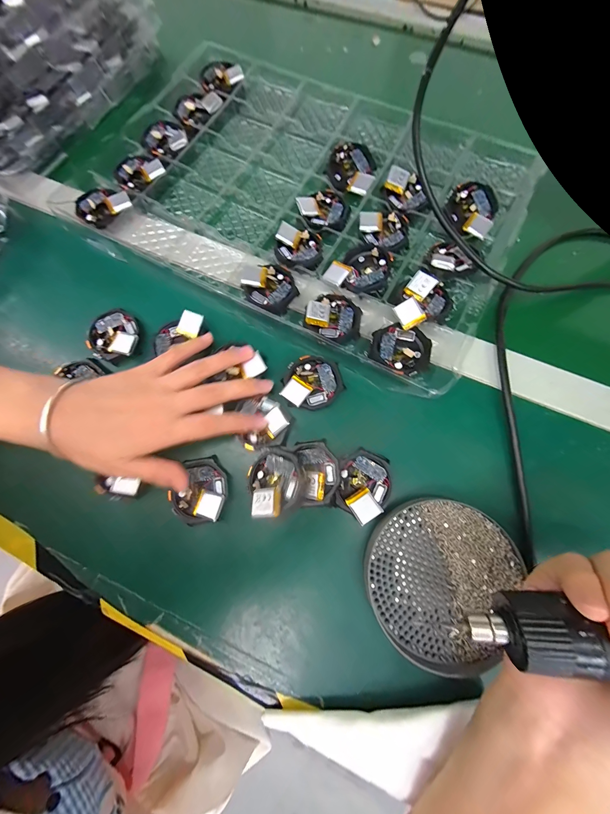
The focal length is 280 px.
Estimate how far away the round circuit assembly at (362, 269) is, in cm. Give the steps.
Edge pixels: (322, 275), (390, 275)
Physical span ≈ 6.6 cm
Apparent span = 390 - 322 = 68 px
Depth = focal length × physical span / apparent span = 280 × 6.6 / 68 = 27.2 cm
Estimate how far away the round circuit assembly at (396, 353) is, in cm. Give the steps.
Edge pixels: (368, 350), (431, 350)
Physical span ≈ 5.7 cm
Apparent span = 431 - 368 = 63 px
Depth = focal length × physical span / apparent span = 280 × 5.7 / 63 = 25.3 cm
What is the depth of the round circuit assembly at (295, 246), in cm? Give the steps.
Edge pixels: (289, 223), (289, 269)
Physical span ≈ 4.6 cm
Apparent span = 269 - 223 = 46 px
Depth = focal length × physical span / apparent span = 280 × 4.6 / 46 = 28.0 cm
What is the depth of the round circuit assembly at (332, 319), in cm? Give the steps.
Edge pixels: (303, 319), (361, 319)
Physical span ≈ 5.4 cm
Apparent span = 361 - 303 = 58 px
Depth = focal length × physical span / apparent span = 280 × 5.4 / 58 = 26.1 cm
